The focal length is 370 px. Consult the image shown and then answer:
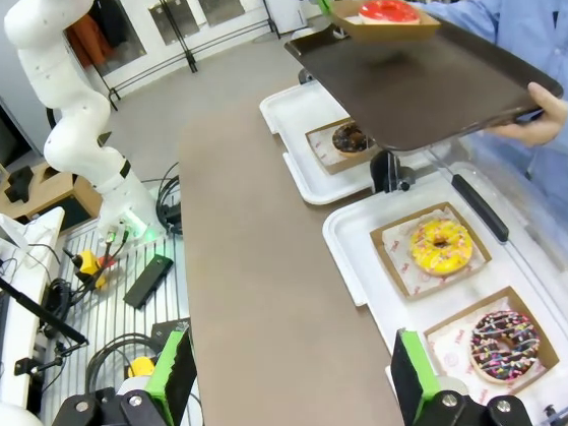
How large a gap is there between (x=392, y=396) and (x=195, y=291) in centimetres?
37.3

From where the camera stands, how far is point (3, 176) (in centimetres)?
279.0

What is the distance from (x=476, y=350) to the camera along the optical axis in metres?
0.38

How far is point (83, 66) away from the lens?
3.48 meters

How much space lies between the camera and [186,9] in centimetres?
350.6

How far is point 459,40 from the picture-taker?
0.51 m

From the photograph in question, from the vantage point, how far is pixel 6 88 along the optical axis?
9.994 feet

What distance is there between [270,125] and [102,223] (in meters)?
0.54

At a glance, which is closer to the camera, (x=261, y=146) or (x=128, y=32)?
(x=261, y=146)

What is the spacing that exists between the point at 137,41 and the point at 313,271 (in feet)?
13.04

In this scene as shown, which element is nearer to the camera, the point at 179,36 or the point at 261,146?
the point at 261,146

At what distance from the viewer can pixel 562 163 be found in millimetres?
455

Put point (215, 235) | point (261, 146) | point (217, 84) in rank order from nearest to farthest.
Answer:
point (215, 235)
point (261, 146)
point (217, 84)

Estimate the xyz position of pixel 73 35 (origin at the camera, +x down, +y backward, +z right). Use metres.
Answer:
(-1.962, -3.229, -2.257)

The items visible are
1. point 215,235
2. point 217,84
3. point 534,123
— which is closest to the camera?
point 534,123

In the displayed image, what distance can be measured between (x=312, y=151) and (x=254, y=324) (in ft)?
1.27

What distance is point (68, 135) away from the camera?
0.77 meters

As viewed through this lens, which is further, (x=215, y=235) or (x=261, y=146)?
(x=261, y=146)

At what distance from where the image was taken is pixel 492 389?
36.9 centimetres

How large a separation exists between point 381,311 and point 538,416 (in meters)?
0.26

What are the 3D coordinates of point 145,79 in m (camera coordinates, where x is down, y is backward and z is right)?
(-1.544, -3.857, -1.574)

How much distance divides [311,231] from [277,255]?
0.237ft

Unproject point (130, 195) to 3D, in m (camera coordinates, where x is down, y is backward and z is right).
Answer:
(-0.049, -0.931, -0.410)
